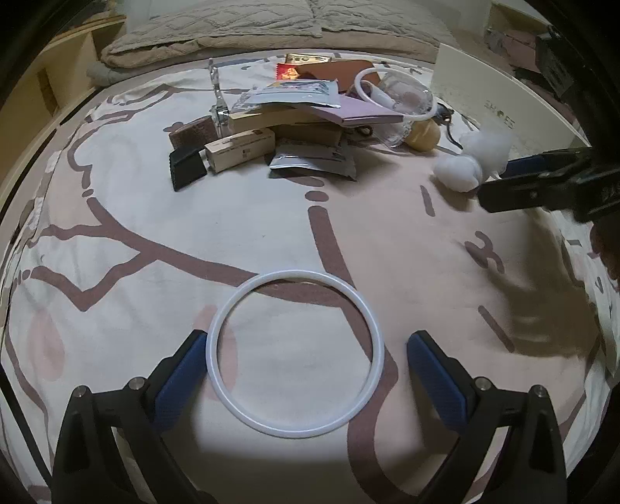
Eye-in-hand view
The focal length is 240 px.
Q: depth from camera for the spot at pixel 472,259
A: 12.9 centimetres
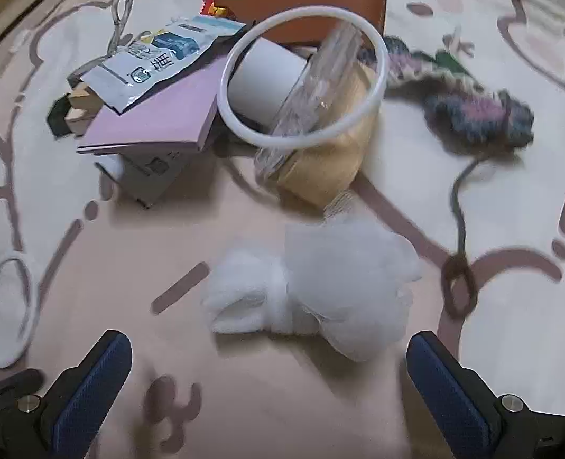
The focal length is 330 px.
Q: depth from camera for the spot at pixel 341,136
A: 12.7 centimetres
